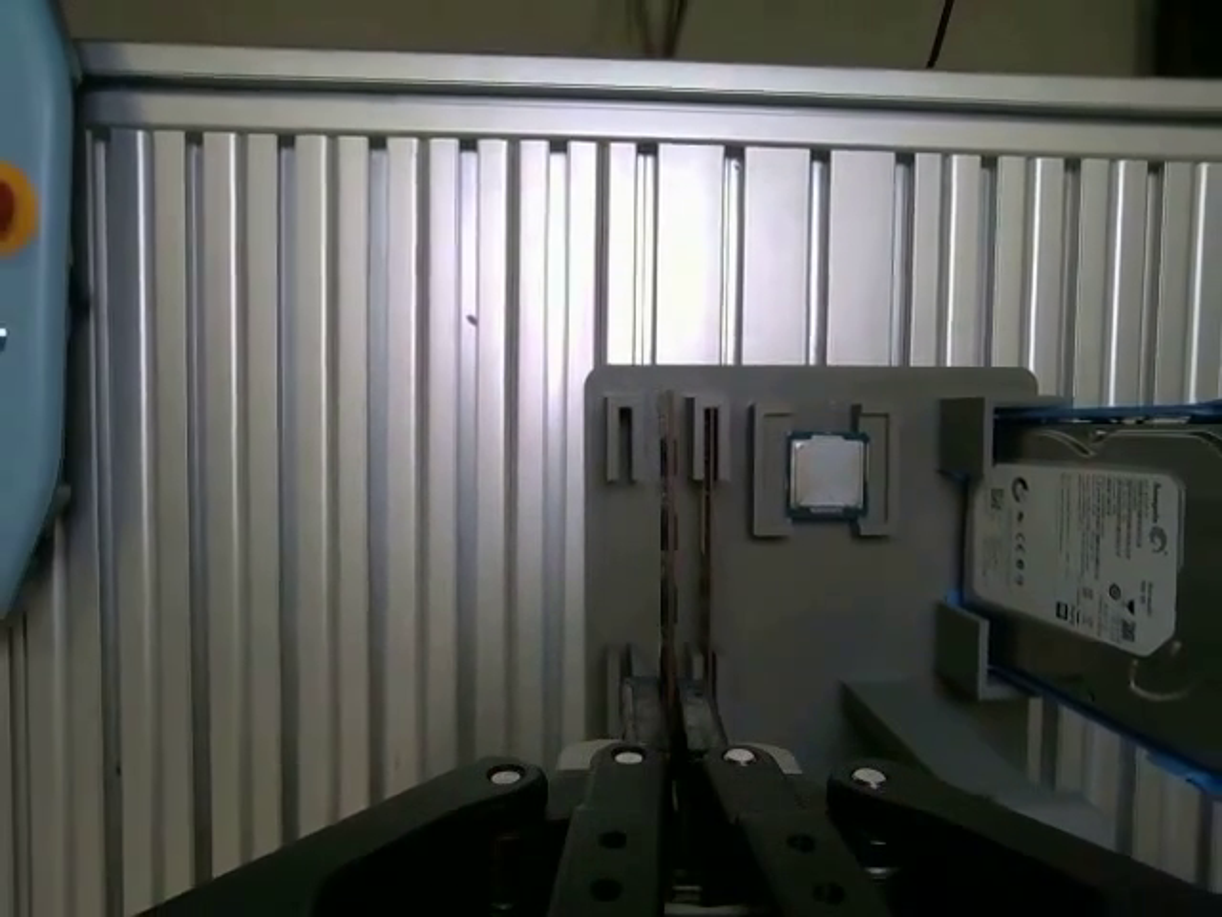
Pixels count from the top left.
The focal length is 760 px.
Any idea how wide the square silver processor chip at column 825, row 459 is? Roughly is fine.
3 centimetres, roughly.
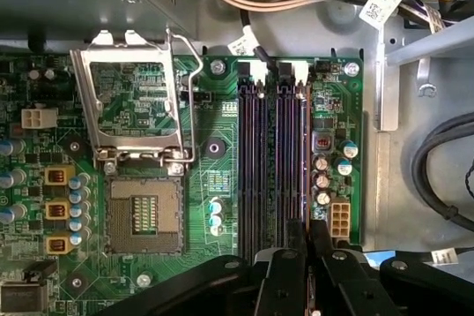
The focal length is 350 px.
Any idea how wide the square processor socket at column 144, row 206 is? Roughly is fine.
4 centimetres, roughly.
